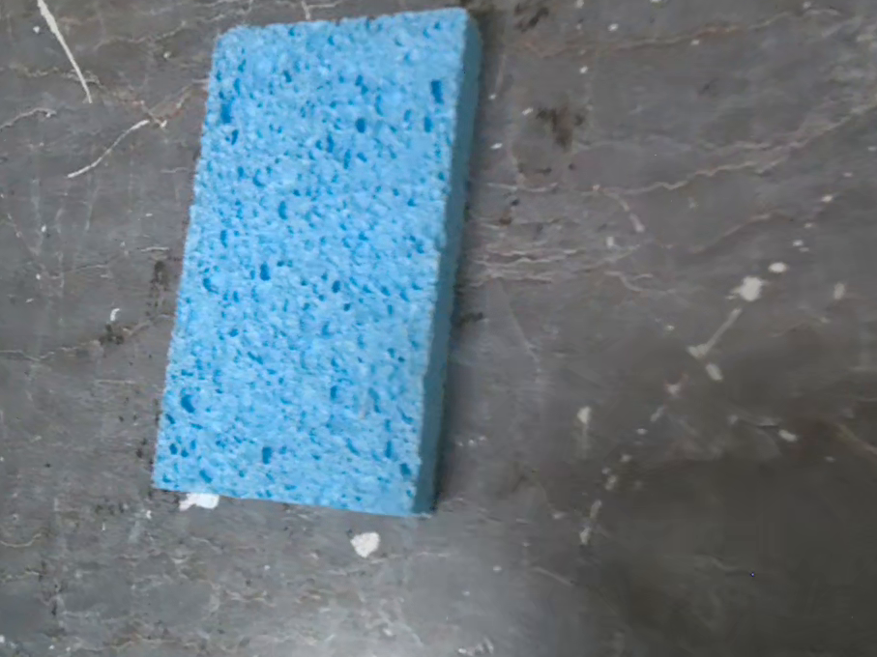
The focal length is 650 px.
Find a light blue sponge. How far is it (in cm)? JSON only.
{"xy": [315, 292], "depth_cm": 16.7}
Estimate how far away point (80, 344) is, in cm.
20.0
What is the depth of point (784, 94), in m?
0.156
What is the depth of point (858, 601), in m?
0.141
